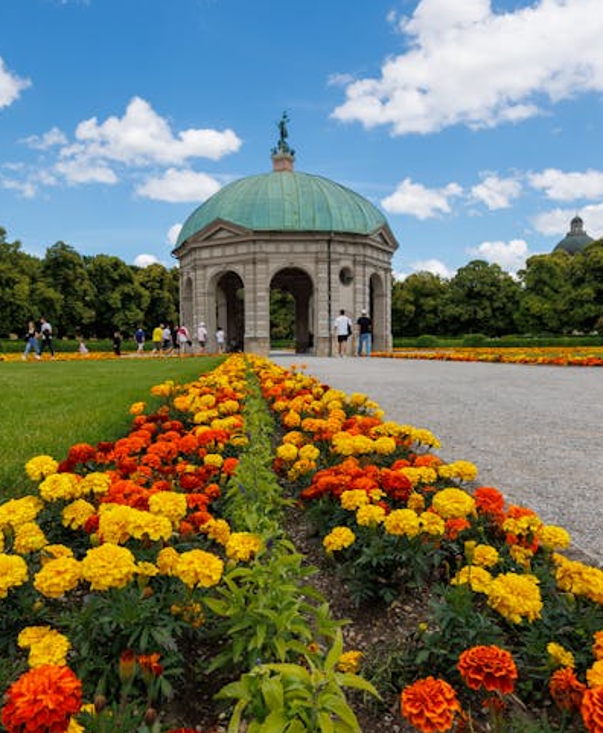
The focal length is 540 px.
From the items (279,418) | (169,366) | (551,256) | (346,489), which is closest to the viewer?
(346,489)

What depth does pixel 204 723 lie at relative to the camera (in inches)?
71.4

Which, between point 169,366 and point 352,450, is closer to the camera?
point 352,450

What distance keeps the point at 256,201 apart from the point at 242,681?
3272 centimetres

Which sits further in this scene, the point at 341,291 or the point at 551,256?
the point at 551,256

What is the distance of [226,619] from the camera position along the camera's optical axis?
7.32ft

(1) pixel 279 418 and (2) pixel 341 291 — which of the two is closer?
(1) pixel 279 418

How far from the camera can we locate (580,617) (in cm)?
196

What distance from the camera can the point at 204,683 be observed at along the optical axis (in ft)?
6.53

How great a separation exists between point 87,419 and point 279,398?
2148 mm

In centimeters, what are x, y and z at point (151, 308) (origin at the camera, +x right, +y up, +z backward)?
(-1660, 638, -5918)

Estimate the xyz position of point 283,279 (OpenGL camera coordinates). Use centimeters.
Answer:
(-126, 606, -3792)

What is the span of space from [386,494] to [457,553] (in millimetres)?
498

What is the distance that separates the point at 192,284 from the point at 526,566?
32820mm

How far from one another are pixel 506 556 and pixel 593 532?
2.60 ft

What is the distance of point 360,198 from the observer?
3572cm

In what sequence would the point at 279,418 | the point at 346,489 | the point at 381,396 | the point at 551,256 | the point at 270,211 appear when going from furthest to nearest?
1. the point at 551,256
2. the point at 270,211
3. the point at 381,396
4. the point at 279,418
5. the point at 346,489

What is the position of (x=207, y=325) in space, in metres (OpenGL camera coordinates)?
(-5.61, 2.44, -32.04)

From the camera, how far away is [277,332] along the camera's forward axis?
204 feet

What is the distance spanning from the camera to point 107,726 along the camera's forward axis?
4.43 feet

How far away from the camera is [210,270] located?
32.3 metres

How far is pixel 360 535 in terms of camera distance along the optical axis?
2.70 metres

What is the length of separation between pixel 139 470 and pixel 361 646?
156 centimetres
